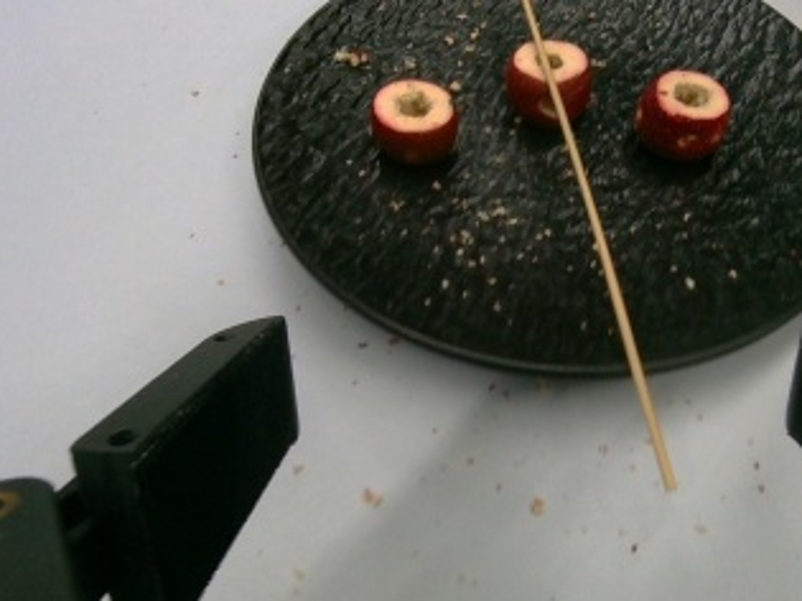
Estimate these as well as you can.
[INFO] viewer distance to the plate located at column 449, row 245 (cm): 17
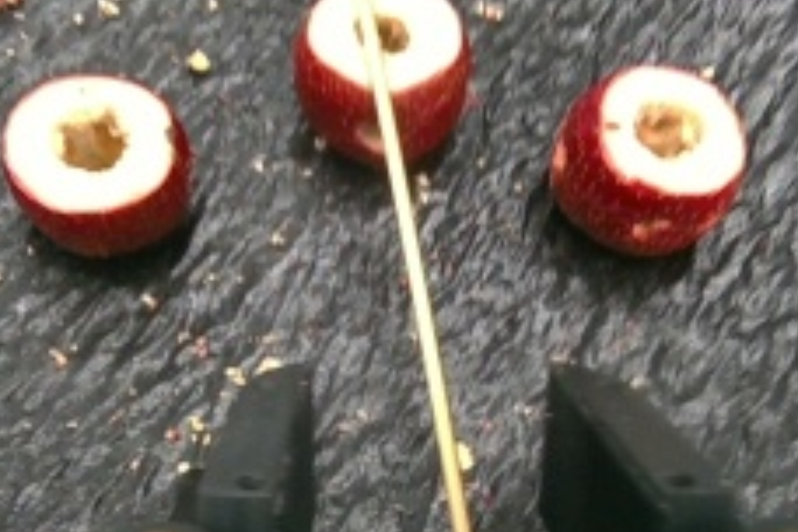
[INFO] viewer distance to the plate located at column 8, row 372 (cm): 12
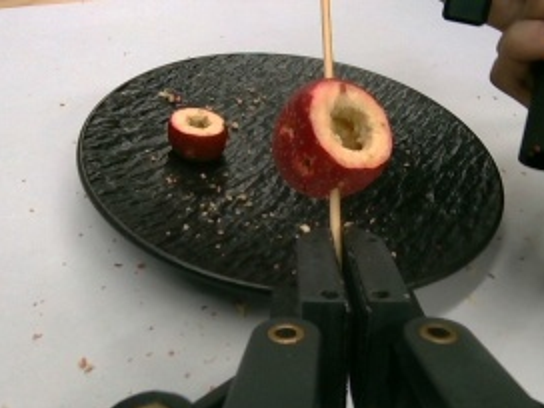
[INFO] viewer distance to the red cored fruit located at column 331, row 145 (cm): 9
